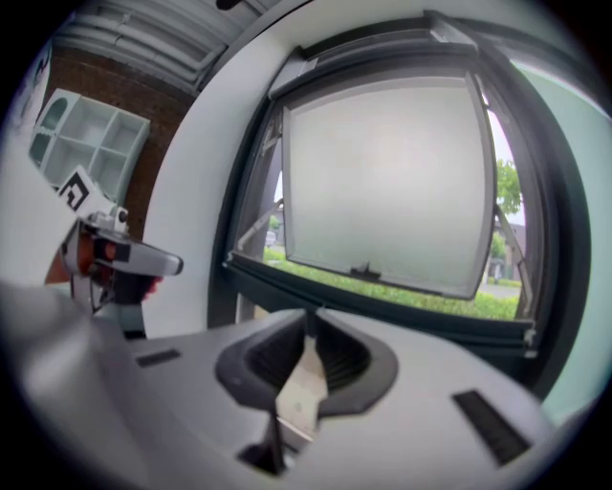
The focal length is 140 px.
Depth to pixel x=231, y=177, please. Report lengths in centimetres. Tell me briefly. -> Around 50 centimeters.
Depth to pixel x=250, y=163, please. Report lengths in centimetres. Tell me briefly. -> Around 49 centimeters.
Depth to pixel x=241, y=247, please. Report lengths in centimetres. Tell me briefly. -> Around 54 centimeters.
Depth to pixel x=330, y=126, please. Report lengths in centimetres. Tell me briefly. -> Around 51 centimeters.
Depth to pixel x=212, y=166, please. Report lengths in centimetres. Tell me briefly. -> Around 44 centimeters.
